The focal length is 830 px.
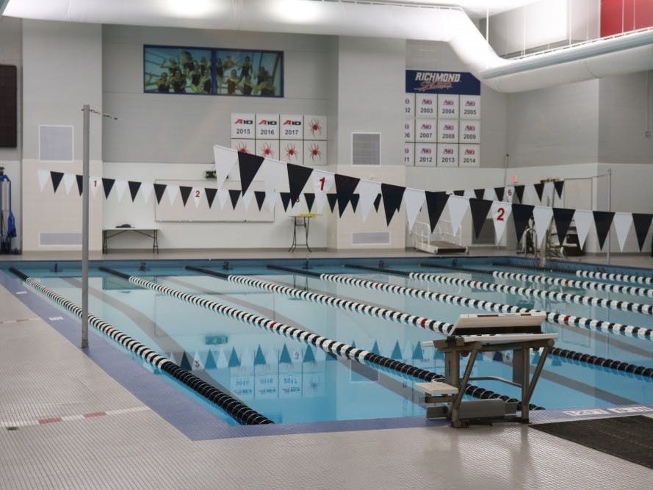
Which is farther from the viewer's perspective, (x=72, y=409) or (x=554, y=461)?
(x=72, y=409)

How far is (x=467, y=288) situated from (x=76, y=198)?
8.07 meters

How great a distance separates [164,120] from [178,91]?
0.66 m

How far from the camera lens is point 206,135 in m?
16.9

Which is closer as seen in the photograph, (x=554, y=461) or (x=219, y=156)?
(x=554, y=461)

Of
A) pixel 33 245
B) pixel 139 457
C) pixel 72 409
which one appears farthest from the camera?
pixel 33 245

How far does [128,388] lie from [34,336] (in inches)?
78.4

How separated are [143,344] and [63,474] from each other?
171 inches

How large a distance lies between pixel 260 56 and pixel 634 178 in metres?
7.92

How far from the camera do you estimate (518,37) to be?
16927 millimetres

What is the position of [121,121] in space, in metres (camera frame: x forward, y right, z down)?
(16.37, -4.04, -2.43)

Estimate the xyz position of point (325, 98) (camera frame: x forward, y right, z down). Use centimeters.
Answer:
(1764, -3, -311)

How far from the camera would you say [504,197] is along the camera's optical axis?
51.5 feet

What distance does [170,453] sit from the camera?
3.36m

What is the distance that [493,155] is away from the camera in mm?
18678

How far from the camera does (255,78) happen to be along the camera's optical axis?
1723cm

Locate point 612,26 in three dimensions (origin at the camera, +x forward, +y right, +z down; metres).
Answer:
(14.39, 4.99, -3.81)

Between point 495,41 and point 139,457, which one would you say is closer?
point 139,457

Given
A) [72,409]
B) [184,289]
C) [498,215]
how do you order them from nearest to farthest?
1. [72,409]
2. [498,215]
3. [184,289]

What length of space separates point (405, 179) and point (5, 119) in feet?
26.5

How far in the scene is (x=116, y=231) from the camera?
54.1ft

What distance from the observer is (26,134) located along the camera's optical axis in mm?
15499

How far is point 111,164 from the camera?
54.0ft
